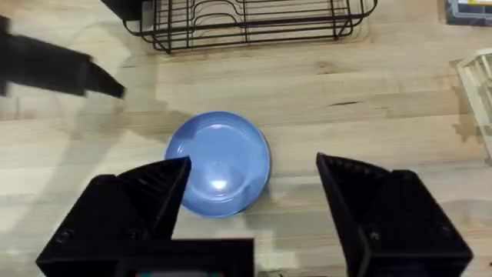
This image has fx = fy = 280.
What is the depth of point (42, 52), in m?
0.26
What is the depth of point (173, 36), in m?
0.55
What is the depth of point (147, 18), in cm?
55.8
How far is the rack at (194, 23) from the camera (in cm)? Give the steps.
True size ≈ 44.4 cm
Edges: (124, 26), (355, 26)
Apparent size = 355 - 124 = 231 px
Depth = focal length * true size / apparent size = 280 * 44.4 / 231 = 53.8 cm
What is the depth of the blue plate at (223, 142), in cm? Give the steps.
True size ≈ 17.6 cm
Edges: (201, 114), (239, 211)
Apparent size = sqrt((239 - 201)^2 + (211 - 114)^2) = 104 px
Depth = focal length * true size / apparent size = 280 * 17.6 / 104 = 47.4 cm
